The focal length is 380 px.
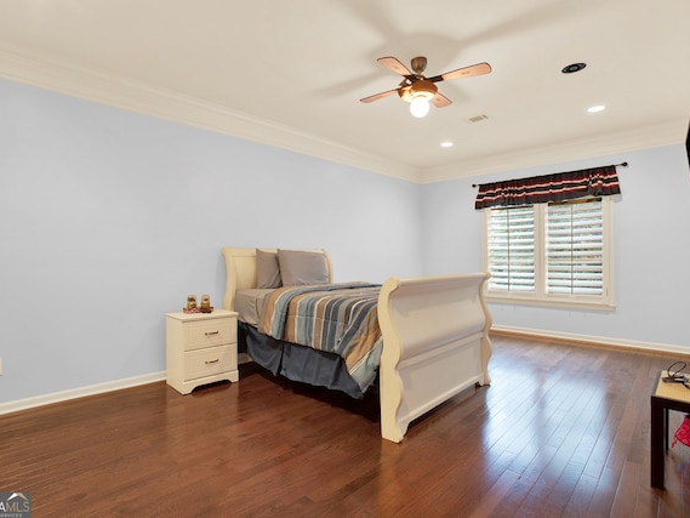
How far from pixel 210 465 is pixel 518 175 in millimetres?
5143

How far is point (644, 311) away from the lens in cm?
438

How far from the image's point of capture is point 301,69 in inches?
116

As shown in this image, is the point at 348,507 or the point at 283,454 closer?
the point at 348,507

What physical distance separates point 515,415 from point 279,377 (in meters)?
1.99

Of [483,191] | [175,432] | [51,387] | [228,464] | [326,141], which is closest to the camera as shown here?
[228,464]

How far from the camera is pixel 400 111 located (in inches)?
150

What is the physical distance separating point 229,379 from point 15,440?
1.43m

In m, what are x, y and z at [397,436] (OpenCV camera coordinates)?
(0.31, 1.05, 2.23)

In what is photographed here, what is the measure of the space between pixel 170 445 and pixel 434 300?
1887mm

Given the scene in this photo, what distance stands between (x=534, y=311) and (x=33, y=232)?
5522 mm

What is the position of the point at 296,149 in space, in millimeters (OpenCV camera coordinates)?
(-582, -1307, 4499)

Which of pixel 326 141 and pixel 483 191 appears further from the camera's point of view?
pixel 483 191

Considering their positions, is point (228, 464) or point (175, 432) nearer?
point (228, 464)

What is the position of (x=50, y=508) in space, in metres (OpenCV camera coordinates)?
(-1.28, 1.09, 1.63)

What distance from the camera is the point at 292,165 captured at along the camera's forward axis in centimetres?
447

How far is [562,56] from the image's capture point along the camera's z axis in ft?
9.05

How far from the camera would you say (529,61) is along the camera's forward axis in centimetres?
282

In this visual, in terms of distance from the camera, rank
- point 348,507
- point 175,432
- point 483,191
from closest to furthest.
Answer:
point 348,507 < point 175,432 < point 483,191

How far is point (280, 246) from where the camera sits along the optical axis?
170 inches

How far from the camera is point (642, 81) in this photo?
10.4 ft

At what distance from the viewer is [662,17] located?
231 centimetres

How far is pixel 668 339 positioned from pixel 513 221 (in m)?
2.20
